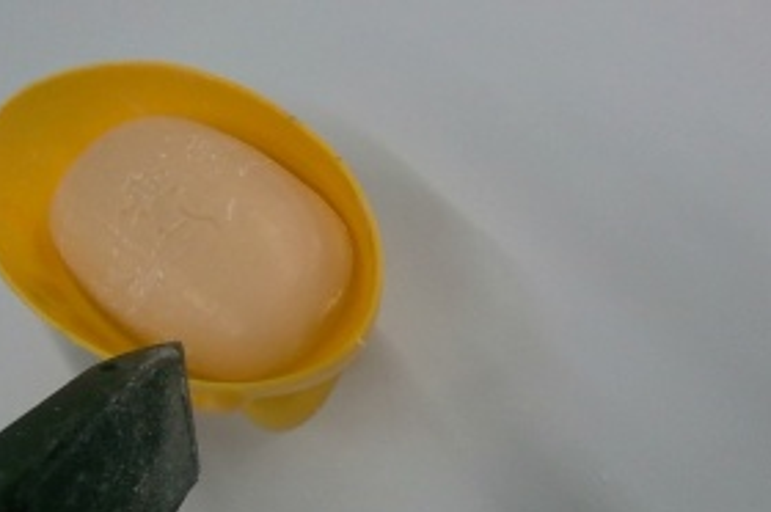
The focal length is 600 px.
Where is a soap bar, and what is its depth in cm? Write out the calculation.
Pixel: (202, 243)
Endpoints: (138, 336), (260, 153)
Size in the image = √((260 - 138)² + (336 - 153)²) = 220 px
Actual size ≈ 5.5 cm
Distance = focal length · actual size / size in the image = 600 · 5.5 / 220 = 15.0 cm
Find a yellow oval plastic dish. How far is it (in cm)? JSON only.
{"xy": [64, 111], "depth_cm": 16.7}
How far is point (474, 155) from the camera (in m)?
0.212
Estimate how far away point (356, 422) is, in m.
0.172
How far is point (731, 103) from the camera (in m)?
0.211
